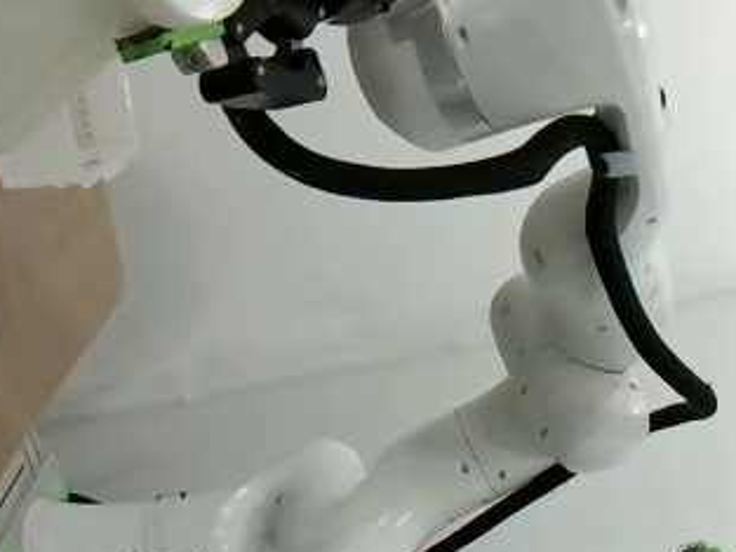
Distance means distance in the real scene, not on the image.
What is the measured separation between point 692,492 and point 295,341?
90.6 centimetres

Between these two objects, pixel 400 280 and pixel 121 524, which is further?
pixel 400 280

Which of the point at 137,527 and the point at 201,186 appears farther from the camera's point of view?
the point at 201,186

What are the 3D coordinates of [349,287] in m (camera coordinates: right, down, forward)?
(-0.036, 0.022, 1.634)

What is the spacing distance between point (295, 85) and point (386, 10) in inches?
2.80

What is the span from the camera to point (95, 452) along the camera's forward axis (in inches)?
69.16

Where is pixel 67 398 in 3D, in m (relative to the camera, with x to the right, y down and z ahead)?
(-0.640, 0.254, 1.723)

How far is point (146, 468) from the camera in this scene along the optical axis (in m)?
1.76

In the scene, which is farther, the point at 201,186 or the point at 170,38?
the point at 201,186

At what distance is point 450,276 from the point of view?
162.4 centimetres

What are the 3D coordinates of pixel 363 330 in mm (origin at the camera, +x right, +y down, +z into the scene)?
(-10, 105, 1663)

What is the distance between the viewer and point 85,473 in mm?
1774

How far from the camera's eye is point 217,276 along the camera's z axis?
64.20 inches

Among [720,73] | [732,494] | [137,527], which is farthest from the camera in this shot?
[732,494]

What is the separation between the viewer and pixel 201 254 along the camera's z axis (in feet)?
5.30

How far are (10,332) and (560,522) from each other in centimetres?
134.7

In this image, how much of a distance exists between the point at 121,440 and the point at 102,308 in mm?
949

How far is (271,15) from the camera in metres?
0.33

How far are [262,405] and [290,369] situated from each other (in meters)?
0.10

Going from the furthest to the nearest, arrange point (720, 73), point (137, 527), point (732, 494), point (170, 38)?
point (732, 494) > point (720, 73) > point (137, 527) > point (170, 38)

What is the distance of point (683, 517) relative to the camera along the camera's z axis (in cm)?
172.1

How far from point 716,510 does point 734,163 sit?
2.508 ft

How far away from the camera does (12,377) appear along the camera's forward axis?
2.054 ft
